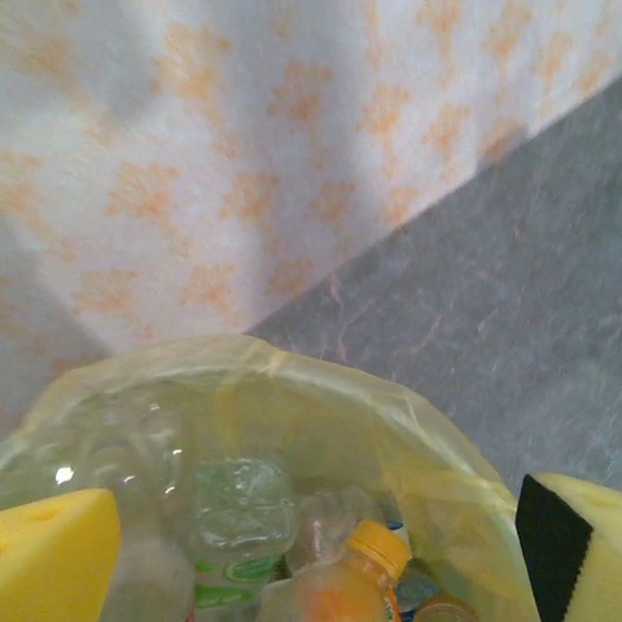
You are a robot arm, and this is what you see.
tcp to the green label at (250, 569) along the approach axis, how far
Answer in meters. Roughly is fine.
approximately 0.12 meters
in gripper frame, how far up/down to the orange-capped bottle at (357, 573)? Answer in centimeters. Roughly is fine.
15 centimeters down
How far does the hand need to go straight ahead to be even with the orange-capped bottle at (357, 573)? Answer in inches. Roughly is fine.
approximately 4 inches
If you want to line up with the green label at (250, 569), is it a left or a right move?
left
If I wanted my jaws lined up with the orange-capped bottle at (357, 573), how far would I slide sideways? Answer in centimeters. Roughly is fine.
2 centimeters right
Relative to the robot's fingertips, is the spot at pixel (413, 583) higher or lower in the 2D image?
lower
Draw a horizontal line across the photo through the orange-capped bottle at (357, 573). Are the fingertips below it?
no
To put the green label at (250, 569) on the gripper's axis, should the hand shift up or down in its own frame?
down
